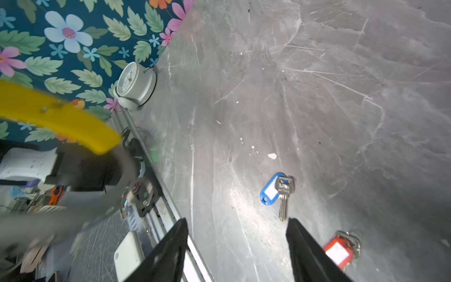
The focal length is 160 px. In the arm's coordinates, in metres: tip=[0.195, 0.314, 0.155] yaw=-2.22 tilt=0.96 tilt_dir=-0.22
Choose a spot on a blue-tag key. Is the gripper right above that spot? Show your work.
Blue-tag key: at (281, 193)
Going straight down, the gripper lands at: (289, 213)
Error right in the image ~ -0.009 m
Error up in the image ~ 0.023 m
Image right, in the arm's axes = (cos(yaw), sin(yaw)) = (cos(-2.22), sin(-2.22)) = (-0.605, -0.797)
Image up, in the arm's axes = (-sin(yaw), cos(yaw)) = (0.797, -0.605)
Move = error right * image right + error up * image up = -0.009 * (-0.605, -0.797) + 0.023 * (0.797, -0.605) = (0.024, -0.007) m
Goal = tip + move = (0.195, 0.314) + (0.024, -0.007) = (0.219, 0.307) m
Distance to move = sqrt(0.024**2 + (-0.007)**2) = 0.025 m
Lined up (within 0.02 m)? 0.025 >= 0.02, so no
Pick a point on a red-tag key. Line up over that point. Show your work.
Red-tag key: at (337, 251)
Going straight down, the gripper lands at: (289, 213)
Error right in the image ~ 0.047 m
Error up in the image ~ -0.036 m
Image right, in the arm's axes = (cos(yaw), sin(yaw)) = (cos(-2.22), sin(-2.22)) = (-0.605, -0.797)
Image up, in the arm's axes = (-sin(yaw), cos(yaw)) = (0.797, -0.605)
Move = error right * image right + error up * image up = 0.047 * (-0.605, -0.797) + (-0.036) * (0.797, -0.605) = (-0.057, -0.016) m
Goal = tip + move = (0.195, 0.314) + (-0.057, -0.016) = (0.138, 0.298) m
Distance to move = sqrt((-0.057)**2 + (-0.016)**2) = 0.059 m
Already lined up (within 0.02 m)? 0.059 >= 0.02, so no
